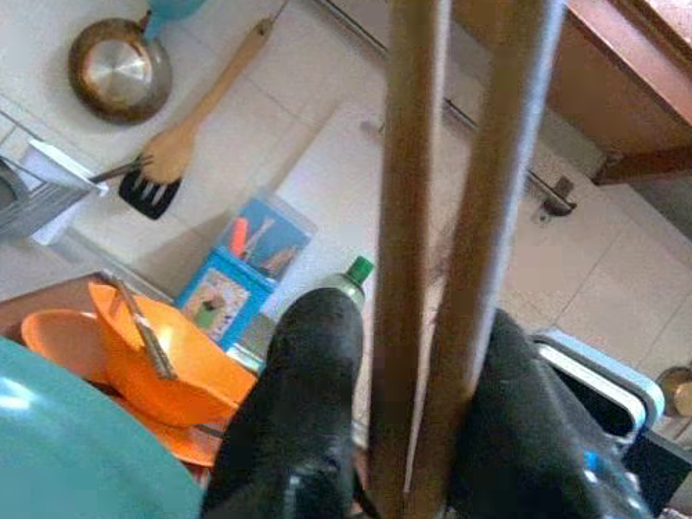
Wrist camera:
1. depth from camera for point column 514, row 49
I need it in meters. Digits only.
0.061
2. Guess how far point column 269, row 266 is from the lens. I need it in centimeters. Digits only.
77.9
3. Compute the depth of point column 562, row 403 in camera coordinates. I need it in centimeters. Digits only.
6.7
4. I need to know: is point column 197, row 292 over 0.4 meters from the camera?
yep
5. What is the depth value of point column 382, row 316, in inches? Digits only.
2.9
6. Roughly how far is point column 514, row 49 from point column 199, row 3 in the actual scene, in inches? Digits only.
32.5
